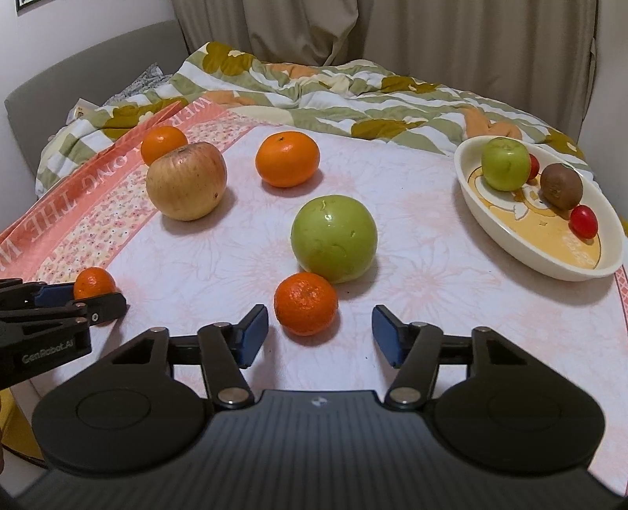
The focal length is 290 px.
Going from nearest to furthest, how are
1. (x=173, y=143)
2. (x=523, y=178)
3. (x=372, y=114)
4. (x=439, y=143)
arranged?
(x=523, y=178)
(x=173, y=143)
(x=439, y=143)
(x=372, y=114)

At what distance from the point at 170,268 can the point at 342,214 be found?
14.1cm

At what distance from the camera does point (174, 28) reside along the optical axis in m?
1.20

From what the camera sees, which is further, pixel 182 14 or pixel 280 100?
pixel 182 14

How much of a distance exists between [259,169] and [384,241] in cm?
12.8

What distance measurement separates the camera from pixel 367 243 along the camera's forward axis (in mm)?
170

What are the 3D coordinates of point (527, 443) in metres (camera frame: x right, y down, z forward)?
(0.039, 0.037, 0.034)

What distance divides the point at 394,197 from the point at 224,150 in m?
0.21

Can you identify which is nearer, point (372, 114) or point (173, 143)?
point (173, 143)

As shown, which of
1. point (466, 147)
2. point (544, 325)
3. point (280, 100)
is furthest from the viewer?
point (280, 100)

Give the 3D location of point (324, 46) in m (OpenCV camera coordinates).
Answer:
(0.030, -0.925, 1.173)

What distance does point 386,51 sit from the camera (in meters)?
1.15

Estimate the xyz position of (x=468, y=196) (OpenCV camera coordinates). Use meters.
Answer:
(0.117, -0.035, 0.204)

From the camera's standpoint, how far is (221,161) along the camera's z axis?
0.23m

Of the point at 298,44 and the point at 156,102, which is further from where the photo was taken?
the point at 298,44

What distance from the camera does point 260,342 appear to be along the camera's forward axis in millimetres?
124

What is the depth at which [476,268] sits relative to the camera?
19.6cm

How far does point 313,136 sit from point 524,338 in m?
0.31

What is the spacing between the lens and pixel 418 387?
60 millimetres

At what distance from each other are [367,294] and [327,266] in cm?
3.9

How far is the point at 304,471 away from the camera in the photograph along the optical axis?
0.04 m

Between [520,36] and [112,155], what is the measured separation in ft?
4.87

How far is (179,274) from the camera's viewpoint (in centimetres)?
20.5
